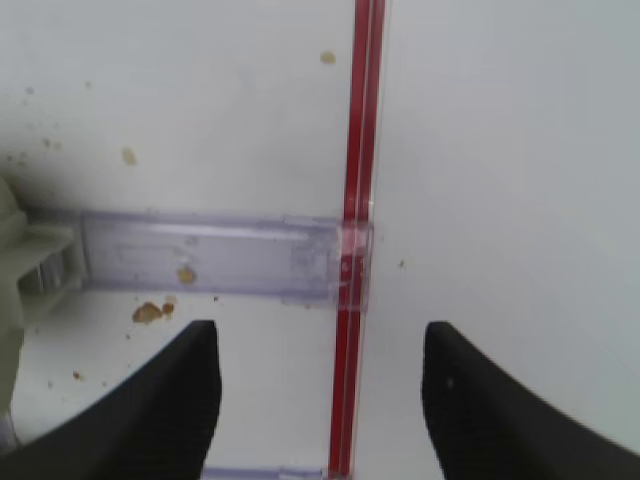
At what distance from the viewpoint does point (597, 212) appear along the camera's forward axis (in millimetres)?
194

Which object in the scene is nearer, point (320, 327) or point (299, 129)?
point (299, 129)

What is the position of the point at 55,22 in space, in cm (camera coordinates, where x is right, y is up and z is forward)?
(-9.5, 7.2, 17.6)

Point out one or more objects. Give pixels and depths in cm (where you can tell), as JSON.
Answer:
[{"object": "red strip", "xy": [355, 241], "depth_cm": 20.1}, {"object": "clear plastic rail", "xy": [215, 262]}]

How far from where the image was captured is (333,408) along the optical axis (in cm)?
23.1

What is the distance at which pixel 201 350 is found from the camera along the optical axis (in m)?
0.10

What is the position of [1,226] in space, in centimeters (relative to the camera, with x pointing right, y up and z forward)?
(-11.2, -0.1, 17.2)

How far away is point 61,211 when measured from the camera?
20.0 centimetres

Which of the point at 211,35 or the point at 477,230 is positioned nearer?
the point at 211,35

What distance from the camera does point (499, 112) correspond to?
18.2cm

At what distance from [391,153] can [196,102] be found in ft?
0.25

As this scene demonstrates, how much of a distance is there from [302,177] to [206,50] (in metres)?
0.06

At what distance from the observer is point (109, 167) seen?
193 millimetres

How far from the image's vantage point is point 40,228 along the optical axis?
195 millimetres

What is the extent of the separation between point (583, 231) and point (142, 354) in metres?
0.20

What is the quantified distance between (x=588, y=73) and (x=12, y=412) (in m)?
0.29

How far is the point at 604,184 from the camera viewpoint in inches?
7.49
